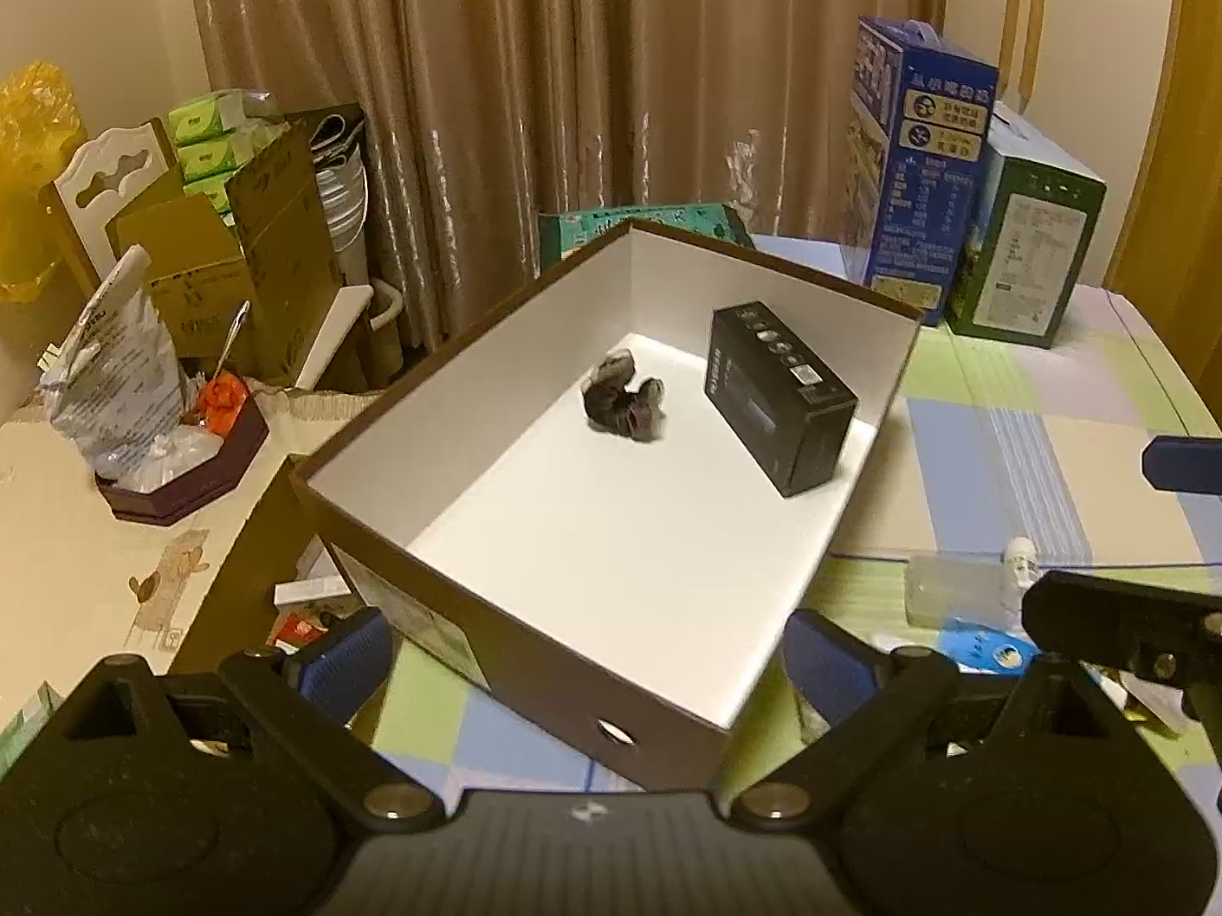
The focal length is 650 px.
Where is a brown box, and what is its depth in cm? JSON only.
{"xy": [620, 587], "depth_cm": 39.0}
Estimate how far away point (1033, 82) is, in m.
0.740
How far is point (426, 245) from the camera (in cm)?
161.8
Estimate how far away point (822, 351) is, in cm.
46.6
